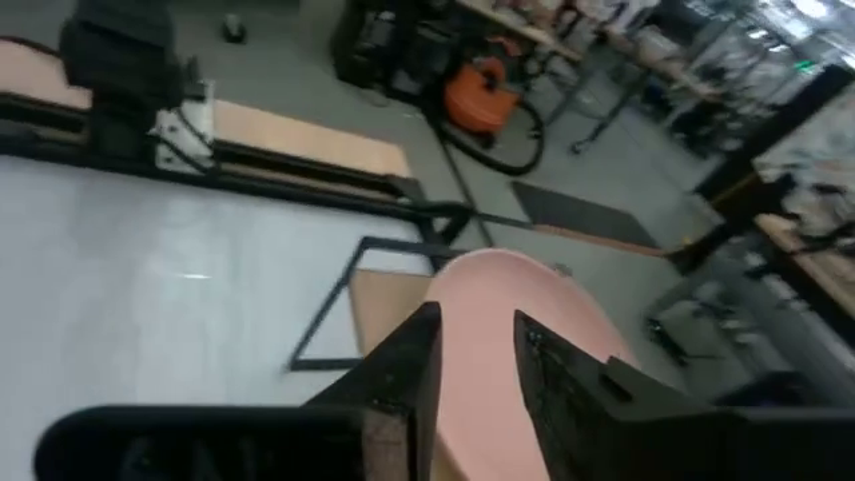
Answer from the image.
### I need the approach-axis distance from the fingertips to the hot pink plate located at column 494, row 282. In inches, please.
8.7 inches

### how far left-right is the hot pink plate relative to the hand
In inches, please.
1.6 inches right

